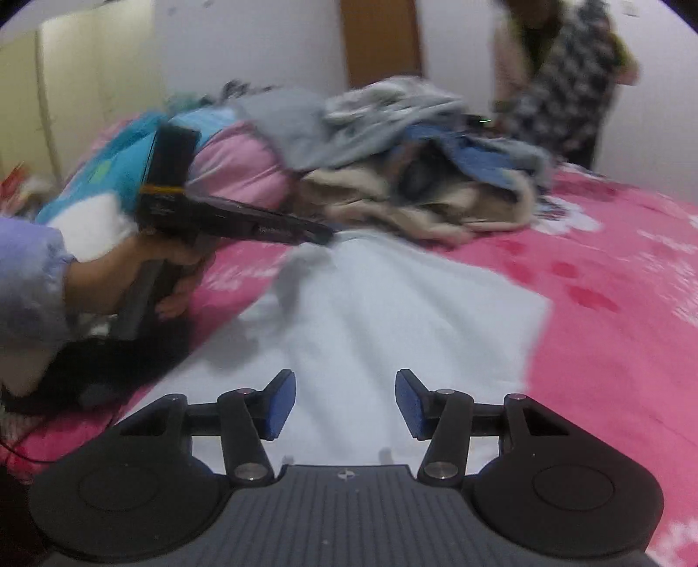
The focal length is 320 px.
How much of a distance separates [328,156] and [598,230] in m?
0.485

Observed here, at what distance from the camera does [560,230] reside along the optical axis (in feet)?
1.476

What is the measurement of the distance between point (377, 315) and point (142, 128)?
0.562 metres

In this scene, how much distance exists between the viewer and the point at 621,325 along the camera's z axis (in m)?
0.262

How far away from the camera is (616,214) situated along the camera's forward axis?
0.501 meters

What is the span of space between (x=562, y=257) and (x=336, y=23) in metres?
2.640

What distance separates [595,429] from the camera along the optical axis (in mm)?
179

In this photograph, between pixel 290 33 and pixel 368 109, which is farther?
pixel 290 33

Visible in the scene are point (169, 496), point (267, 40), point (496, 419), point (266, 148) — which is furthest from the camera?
point (267, 40)

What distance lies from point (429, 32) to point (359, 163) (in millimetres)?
1877

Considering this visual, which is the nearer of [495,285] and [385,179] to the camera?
[495,285]

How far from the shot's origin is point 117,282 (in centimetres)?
19.1

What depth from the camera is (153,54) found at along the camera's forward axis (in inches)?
43.13

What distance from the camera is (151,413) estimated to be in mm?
76

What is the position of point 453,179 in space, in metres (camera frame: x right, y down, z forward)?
(0.153, -0.180, 0.431)

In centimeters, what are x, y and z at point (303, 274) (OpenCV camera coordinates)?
(-4.3, -3.0, 32.8)

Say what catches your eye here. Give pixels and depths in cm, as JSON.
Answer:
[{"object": "white cloth", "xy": [392, 305], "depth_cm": 29.4}]

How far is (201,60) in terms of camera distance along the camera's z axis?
59.92 inches
